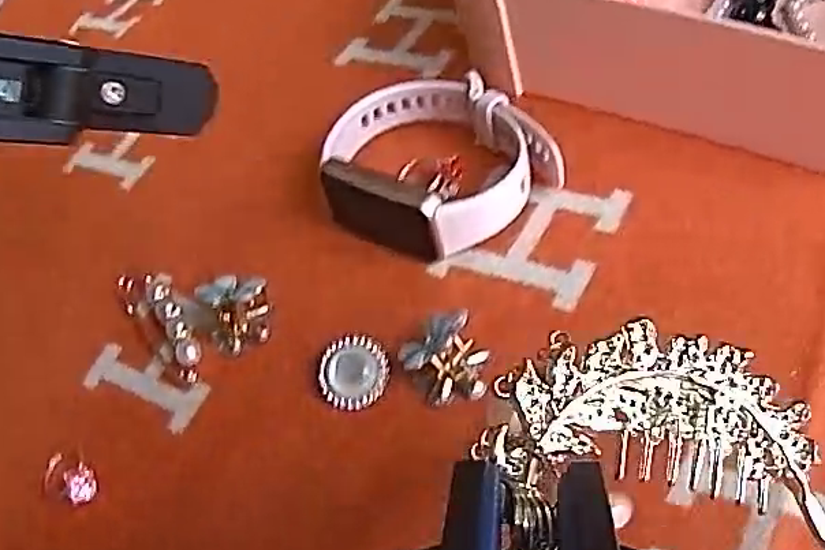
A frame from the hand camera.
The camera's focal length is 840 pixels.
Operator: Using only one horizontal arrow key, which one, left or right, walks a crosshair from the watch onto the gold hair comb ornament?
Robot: Right.
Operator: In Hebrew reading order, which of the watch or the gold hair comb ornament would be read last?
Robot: The watch.
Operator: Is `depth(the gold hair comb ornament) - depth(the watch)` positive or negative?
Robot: Negative.
